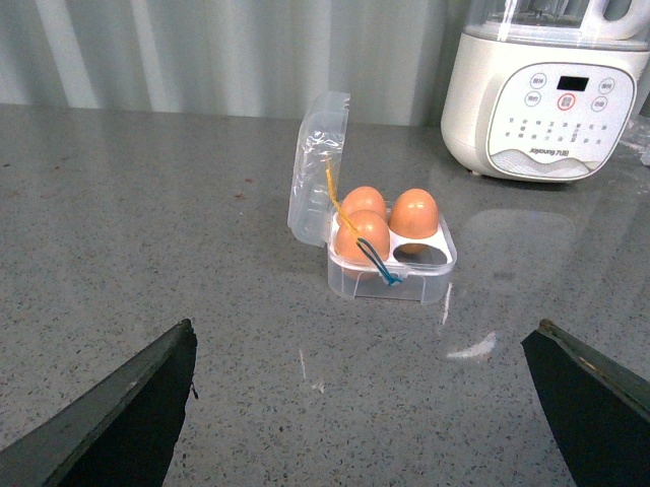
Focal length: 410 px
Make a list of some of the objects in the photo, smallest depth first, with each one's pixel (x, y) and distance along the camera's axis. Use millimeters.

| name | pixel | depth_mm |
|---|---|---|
| clear plastic egg carton | [425, 276] | 297 |
| brown egg | [370, 225] | 297 |
| brown egg | [414, 214] | 325 |
| brown egg | [366, 197] | 335 |
| white kitchen blender | [543, 90] | 440 |

